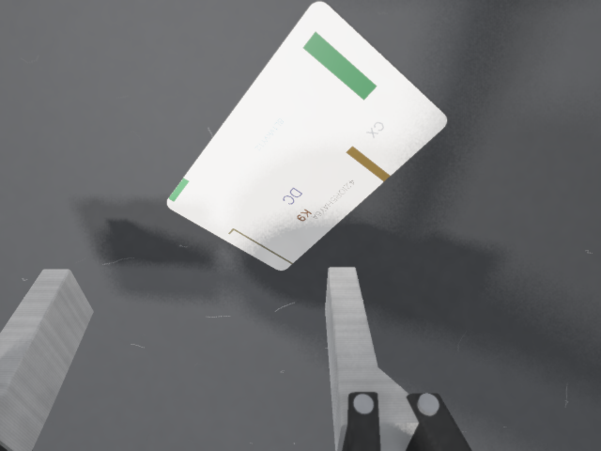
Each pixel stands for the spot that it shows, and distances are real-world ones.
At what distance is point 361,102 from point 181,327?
133 millimetres

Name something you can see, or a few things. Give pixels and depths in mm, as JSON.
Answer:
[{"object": "card", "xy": [306, 142], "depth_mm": 131}]

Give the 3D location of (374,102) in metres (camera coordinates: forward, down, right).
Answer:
(0.123, -0.037, 0.022)

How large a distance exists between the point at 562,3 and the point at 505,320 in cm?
13.2

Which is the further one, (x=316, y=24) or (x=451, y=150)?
(x=451, y=150)

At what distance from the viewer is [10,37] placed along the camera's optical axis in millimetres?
114

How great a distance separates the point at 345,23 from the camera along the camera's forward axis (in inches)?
4.30

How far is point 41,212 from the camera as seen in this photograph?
0.499ft

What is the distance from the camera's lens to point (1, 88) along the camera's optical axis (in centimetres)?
12.3

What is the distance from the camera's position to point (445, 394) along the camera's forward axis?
0.746 ft

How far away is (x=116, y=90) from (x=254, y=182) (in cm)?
5.1

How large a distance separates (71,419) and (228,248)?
0.183m

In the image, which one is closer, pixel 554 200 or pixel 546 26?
pixel 546 26

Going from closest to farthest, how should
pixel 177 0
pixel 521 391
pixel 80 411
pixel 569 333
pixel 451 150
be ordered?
pixel 177 0
pixel 451 150
pixel 569 333
pixel 521 391
pixel 80 411

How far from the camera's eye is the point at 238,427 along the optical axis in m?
0.256

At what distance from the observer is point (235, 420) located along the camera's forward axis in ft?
0.821

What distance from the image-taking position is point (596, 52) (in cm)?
11.4

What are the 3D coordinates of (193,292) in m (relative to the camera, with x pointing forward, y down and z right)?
(0.178, 0.029, -0.046)
